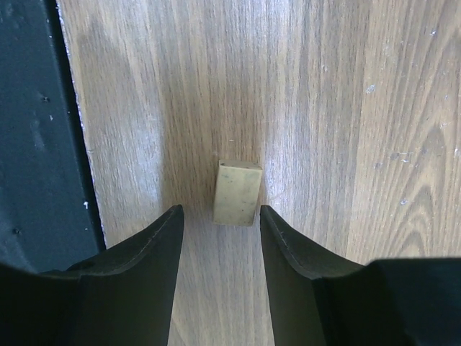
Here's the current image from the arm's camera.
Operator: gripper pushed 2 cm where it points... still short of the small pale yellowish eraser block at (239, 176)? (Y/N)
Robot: N.
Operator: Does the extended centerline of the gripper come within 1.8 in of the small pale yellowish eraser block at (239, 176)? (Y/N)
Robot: Y.
